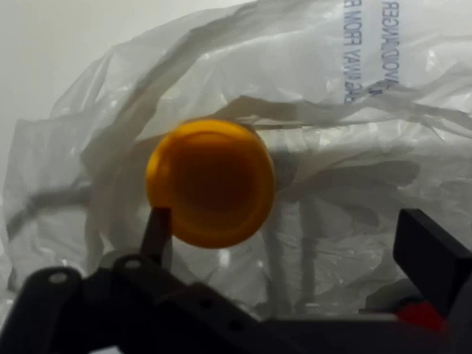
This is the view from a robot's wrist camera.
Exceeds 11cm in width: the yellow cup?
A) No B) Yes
A)
